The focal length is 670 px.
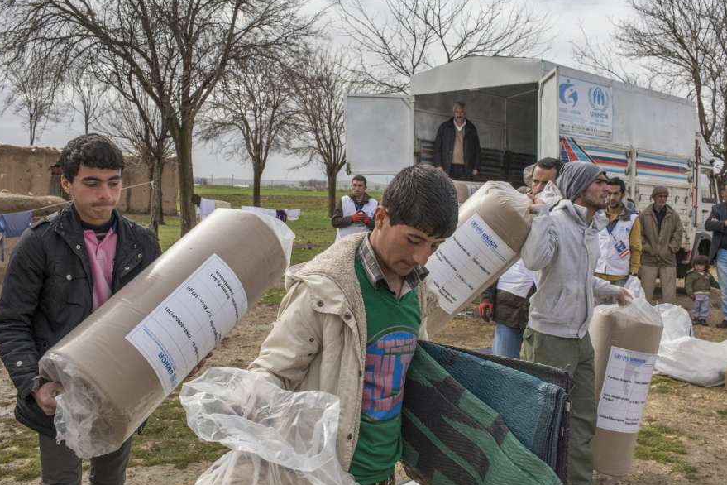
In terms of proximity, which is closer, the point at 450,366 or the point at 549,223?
the point at 450,366

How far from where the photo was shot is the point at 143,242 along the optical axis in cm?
234

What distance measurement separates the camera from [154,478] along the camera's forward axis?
3.77 metres

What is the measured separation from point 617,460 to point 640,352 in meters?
0.61

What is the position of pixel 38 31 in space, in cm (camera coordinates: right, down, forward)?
(-532, -346, 1100)

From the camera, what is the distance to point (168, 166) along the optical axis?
28.2 m

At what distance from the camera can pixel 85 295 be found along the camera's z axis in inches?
86.5

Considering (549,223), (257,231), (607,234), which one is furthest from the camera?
(607,234)

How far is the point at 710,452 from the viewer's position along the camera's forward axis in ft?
14.8

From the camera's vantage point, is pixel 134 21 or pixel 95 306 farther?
pixel 134 21

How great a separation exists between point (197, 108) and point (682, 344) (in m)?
9.02

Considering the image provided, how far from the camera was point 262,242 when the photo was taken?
219cm

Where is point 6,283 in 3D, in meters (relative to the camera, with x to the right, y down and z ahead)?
(-1.13, 0.13, 2.14)

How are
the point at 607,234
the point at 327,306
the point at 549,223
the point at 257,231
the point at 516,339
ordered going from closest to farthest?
1. the point at 327,306
2. the point at 257,231
3. the point at 549,223
4. the point at 516,339
5. the point at 607,234

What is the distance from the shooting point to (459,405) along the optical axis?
1.80 meters

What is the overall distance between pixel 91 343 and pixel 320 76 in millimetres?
20175

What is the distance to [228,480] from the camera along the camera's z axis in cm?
146

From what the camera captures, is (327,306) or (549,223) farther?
(549,223)

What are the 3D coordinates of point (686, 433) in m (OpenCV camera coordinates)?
(2.38, 1.41, 4.87)

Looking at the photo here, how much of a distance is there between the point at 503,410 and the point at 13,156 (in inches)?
937

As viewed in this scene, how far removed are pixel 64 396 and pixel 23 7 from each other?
11.1 meters

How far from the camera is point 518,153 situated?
411 inches

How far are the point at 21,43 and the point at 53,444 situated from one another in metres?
10.6
